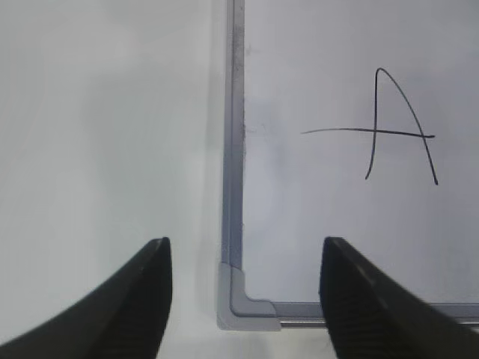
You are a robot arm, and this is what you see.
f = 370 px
I need to move sideways to line up with the board @ (299,202), and the move is 4.6 cm right.
The gripper's remaining advance to be level with the board @ (299,202) is 17.3 cm.
